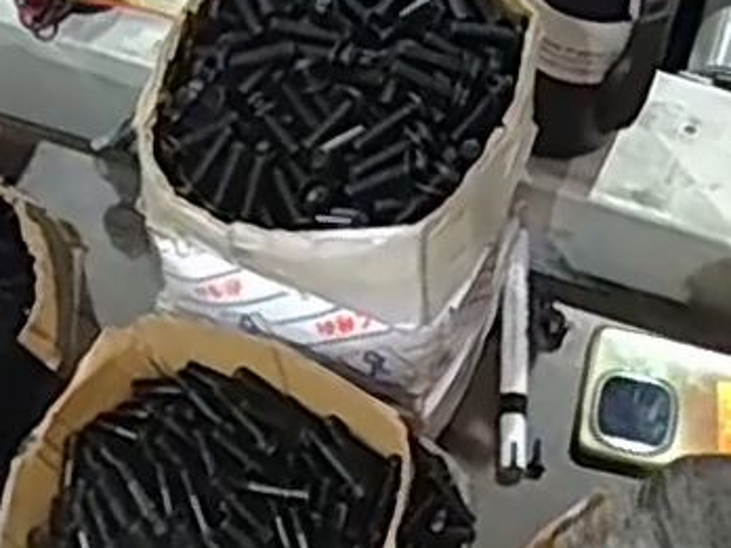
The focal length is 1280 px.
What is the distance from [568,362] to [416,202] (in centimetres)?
27.6

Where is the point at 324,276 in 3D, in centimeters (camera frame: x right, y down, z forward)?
(-1.6, 0.1, 50.4)

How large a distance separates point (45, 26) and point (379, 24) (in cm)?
25.9

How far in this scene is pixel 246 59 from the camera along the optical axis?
0.508 m

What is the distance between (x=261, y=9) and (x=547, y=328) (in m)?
0.294

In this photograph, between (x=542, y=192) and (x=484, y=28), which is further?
(x=542, y=192)

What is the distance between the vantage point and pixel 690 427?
27.31 inches

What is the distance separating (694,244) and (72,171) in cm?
36.6

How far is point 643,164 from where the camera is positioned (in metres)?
0.709

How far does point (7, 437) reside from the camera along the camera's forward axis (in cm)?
61.0

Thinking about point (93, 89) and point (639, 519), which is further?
point (93, 89)

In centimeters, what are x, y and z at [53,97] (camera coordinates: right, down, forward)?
(-19.9, -11.2, 81.3)

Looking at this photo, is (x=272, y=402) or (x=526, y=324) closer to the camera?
(x=272, y=402)

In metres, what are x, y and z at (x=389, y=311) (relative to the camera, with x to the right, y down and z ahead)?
(0.010, 0.016, 0.530)

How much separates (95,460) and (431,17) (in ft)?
0.795

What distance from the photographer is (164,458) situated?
569mm

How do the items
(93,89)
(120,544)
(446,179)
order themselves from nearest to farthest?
(446,179), (120,544), (93,89)

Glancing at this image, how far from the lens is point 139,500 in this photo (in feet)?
1.818

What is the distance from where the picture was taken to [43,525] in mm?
560

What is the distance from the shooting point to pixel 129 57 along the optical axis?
0.736 meters

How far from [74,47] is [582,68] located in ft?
0.988

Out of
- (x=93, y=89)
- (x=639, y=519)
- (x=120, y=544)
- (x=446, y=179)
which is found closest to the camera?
(x=639, y=519)

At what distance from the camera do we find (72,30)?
74.0 cm
